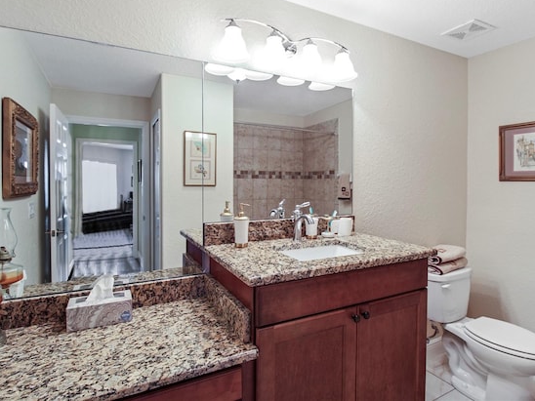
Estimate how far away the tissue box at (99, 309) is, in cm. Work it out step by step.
Edge pixels: (65, 316), (132, 306)
Actual span ≈ 25.0 cm
Span in the image = √((132 − 65)² + (316 − 306)²) = 68 px
Focal length ≈ 300 px
Depth = focal length × actual span ÷ span in the image = 300 × 25.0 ÷ 68 = 110.3 cm
